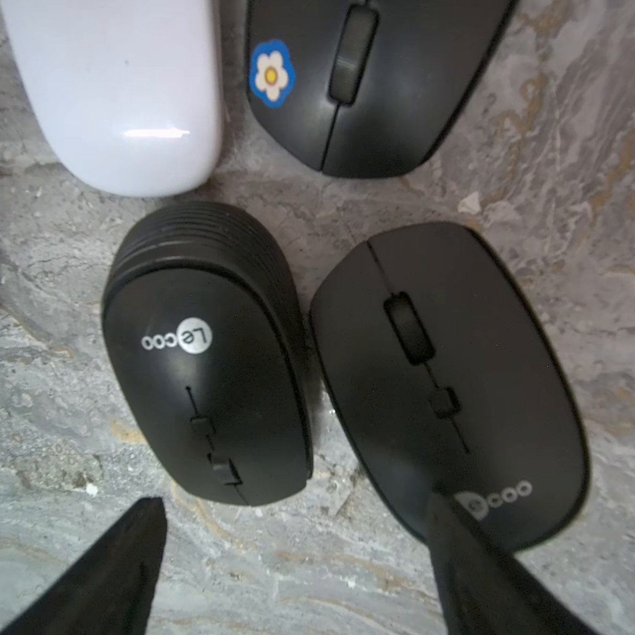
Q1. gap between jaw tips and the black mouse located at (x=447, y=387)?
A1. I estimate 5.0 cm.

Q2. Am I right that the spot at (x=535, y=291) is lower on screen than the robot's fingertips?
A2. No.

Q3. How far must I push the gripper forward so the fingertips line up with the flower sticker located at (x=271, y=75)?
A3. Estimated 3.9 cm.

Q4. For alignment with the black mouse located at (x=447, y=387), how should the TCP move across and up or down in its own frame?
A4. It's 3.8 cm to the right and 3.1 cm up in the gripper's frame.

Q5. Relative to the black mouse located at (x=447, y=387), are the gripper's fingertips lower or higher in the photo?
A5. The gripper's fingertips are lower in the photo.

